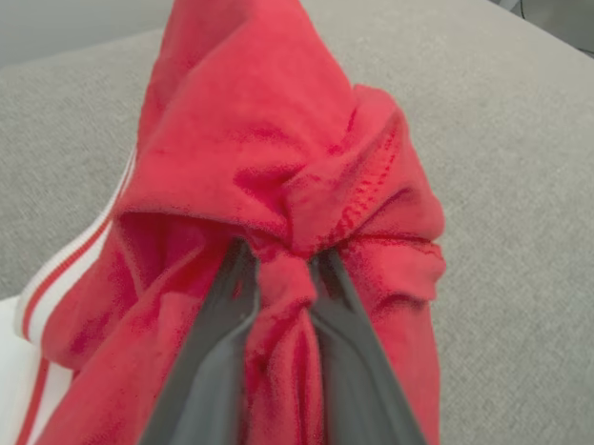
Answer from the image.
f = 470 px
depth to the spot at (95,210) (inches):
8
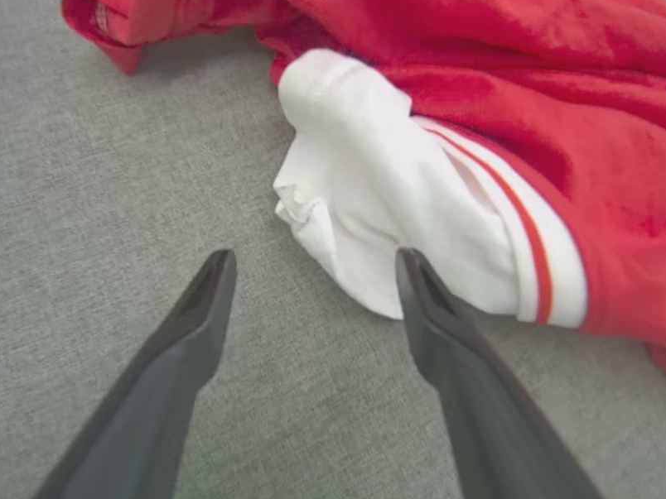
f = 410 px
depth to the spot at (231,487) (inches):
5
